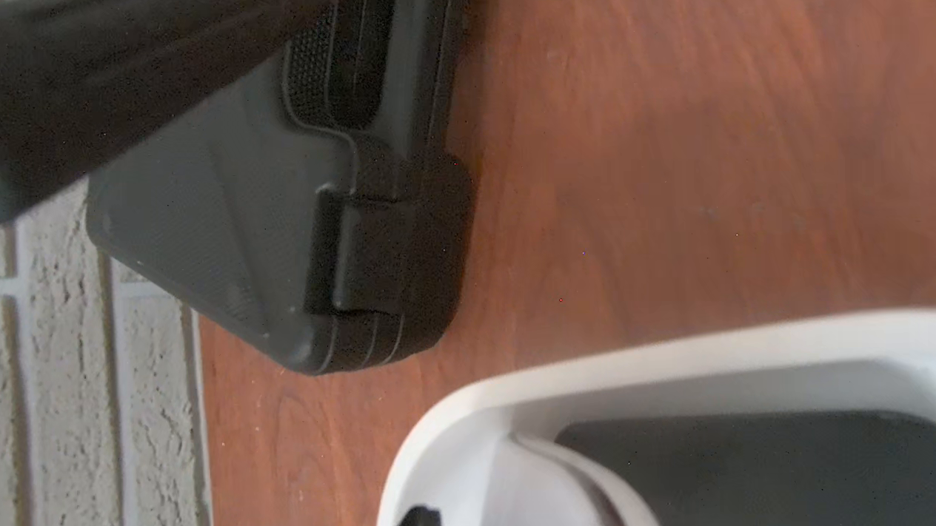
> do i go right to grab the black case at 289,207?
No
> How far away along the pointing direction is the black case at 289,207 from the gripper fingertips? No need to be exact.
0.08 m
